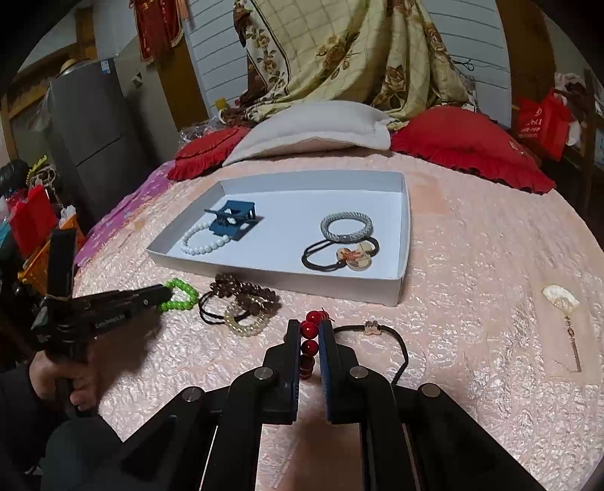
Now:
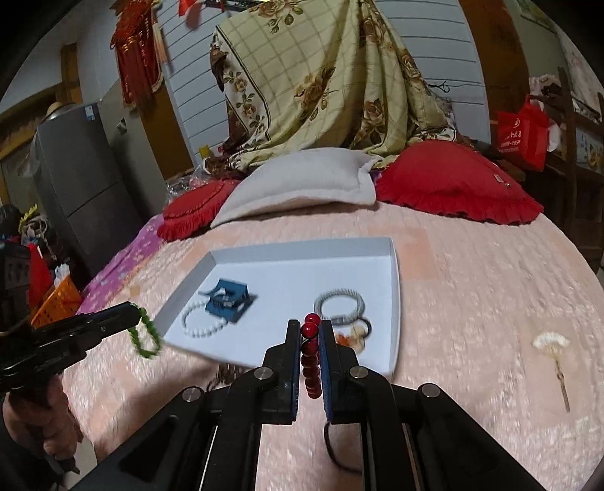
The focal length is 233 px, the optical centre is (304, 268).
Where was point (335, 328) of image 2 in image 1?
[341, 244]
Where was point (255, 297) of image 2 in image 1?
[261, 218]
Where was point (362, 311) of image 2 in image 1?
[370, 232]
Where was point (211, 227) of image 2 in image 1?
[223, 166]
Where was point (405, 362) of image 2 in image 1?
[412, 284]
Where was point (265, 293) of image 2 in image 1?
[272, 214]
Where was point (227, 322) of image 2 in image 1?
[229, 239]
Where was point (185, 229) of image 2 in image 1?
[196, 169]
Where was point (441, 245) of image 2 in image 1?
[452, 191]
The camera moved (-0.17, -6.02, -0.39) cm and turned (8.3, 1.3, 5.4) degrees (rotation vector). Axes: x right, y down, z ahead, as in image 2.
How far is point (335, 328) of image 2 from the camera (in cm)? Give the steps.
Match in image 1: (341, 244)
Lens distortion: small
Corrected for the turn = (341, 244) rotated by (-8.3, -1.3, -5.4) degrees = (335, 275)
Shift in y = 275 − 328 = -53 px
Pixels from centre = 275 − 268 = 7 px
Depth = (focal length × move down − pixels from centre × move ahead) ÷ shift = (233 × (-6.02) − 7 × (-0.39)) ÷ (-53) = (-1402.66 − (-2.73)) ÷ (-53) = -1399.93 ÷ (-53) = 26.4 cm
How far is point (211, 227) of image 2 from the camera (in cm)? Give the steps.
Match in image 1: (223, 166)
Lens distortion: too large to triangulate
Estimated depth ≈ 59.5 cm
